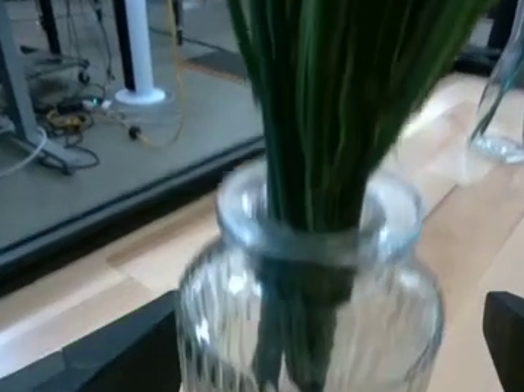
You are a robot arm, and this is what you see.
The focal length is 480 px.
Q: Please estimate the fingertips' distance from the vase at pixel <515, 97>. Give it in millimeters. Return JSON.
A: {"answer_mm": 378}
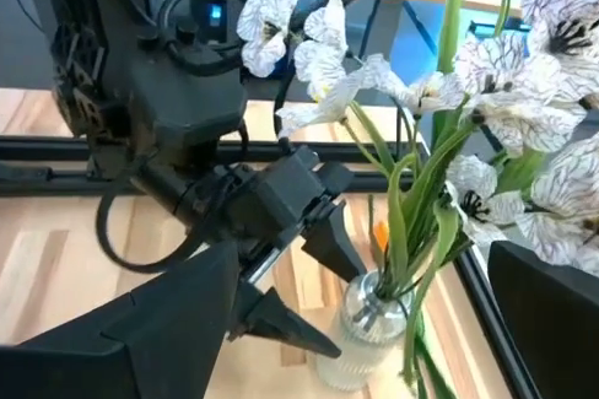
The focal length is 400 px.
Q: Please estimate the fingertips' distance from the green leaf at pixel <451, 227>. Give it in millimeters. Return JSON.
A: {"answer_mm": 41}
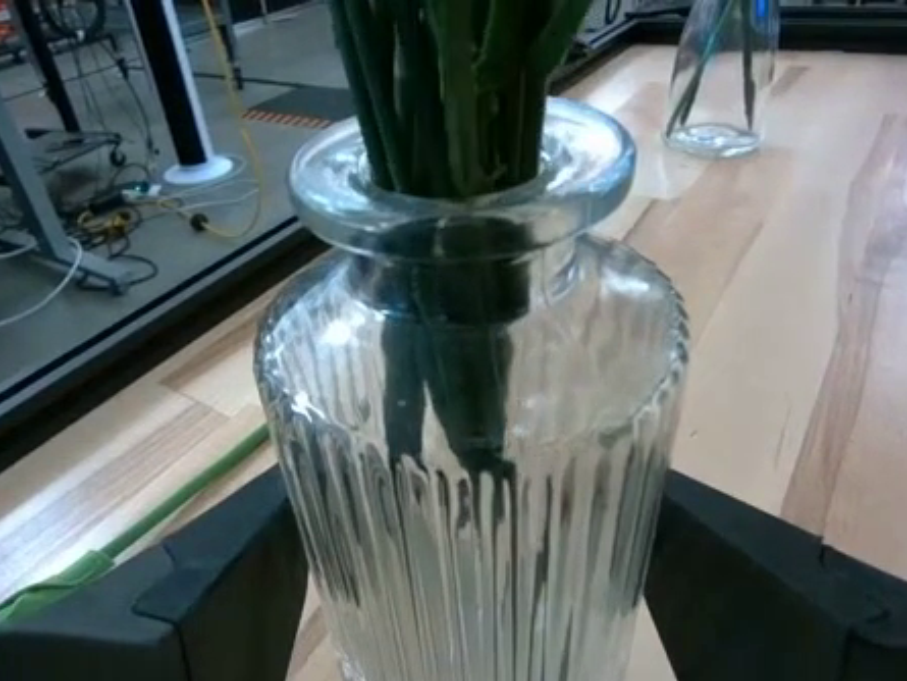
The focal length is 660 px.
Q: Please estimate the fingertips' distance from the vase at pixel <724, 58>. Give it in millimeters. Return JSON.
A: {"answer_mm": 379}
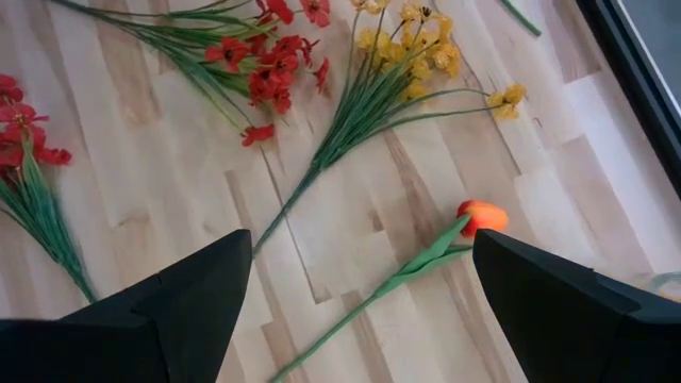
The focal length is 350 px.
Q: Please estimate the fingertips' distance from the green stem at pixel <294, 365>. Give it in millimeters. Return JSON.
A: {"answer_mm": 265}
